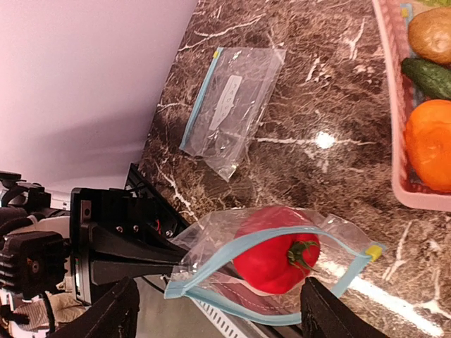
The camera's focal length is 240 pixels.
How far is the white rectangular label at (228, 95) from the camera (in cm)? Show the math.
True size ≈ 10.4 cm
Opposite edges: (215, 128), (237, 75)
Apparent size = √((237 − 215)² + (128 − 75)²) = 57 px
Depth = focal length × true size ÷ apparent size = 240 × 10.4 ÷ 57 = 43.8 cm
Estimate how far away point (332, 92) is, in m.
0.279
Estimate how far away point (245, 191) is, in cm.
36.7
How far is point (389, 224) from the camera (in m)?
0.211
